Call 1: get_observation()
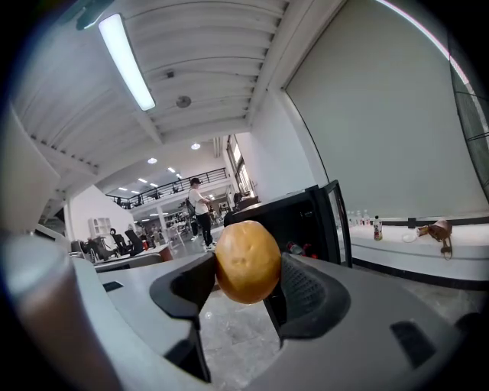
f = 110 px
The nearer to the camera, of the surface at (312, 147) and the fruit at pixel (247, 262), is the fruit at pixel (247, 262).
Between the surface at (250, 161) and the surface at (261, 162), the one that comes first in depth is the surface at (261, 162).
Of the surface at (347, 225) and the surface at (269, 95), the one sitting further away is the surface at (269, 95).
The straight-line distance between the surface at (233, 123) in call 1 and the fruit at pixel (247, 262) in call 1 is 2.94 m.
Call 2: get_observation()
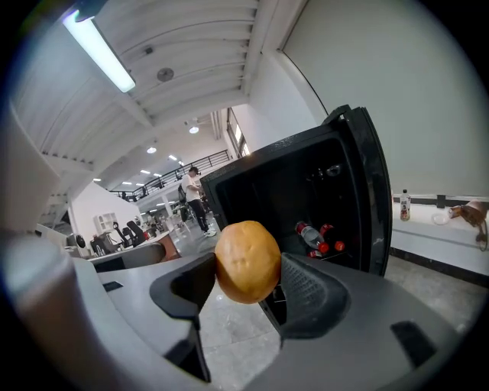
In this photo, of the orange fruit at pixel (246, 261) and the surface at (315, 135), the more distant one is the surface at (315, 135).
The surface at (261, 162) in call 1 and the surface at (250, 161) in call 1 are 0.74 m apart.
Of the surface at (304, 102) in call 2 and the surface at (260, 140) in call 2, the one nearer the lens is the surface at (304, 102) in call 2.
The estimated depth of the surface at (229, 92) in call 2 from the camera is 1.90 m.
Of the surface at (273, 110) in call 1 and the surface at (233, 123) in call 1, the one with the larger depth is the surface at (233, 123) in call 1.
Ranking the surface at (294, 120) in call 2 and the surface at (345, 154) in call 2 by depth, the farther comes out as the surface at (294, 120) in call 2.
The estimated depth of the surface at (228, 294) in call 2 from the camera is 0.09 m.
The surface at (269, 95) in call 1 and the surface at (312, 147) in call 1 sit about 1.15 m from each other.
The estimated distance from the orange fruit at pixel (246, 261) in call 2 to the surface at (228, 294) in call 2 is 0.04 m.
